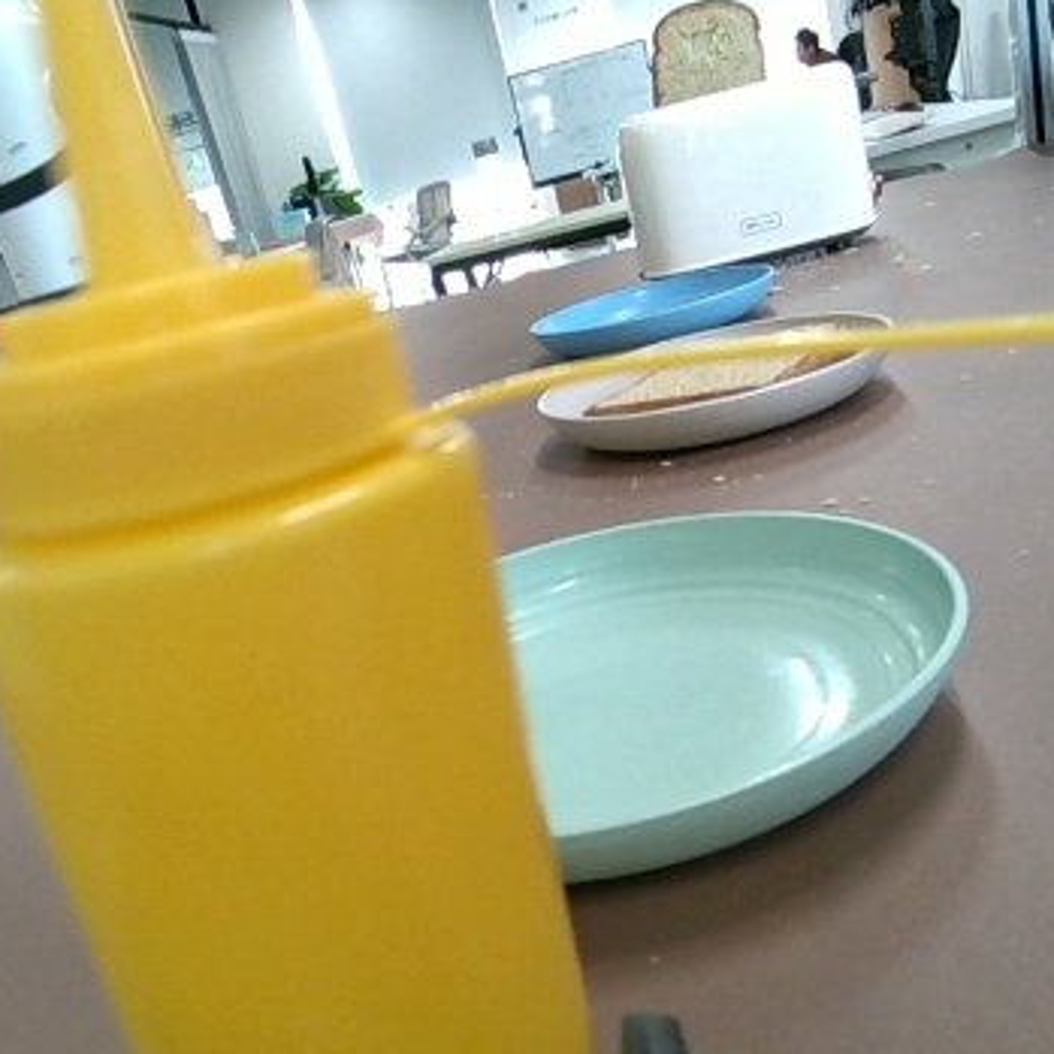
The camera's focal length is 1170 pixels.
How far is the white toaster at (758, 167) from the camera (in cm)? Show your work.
Actual size ~ 22.2 cm
Edge pixels: (629, 194), (863, 147)
Size in pixels = sqrt((863 - 629)**2 + (194 - 147)**2) = 239 px
Depth = focal length * actual size / size in pixels = 1170 * 22.2 / 239 = 108.7 cm
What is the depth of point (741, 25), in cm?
111.1
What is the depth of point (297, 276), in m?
0.090
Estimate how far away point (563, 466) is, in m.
0.629
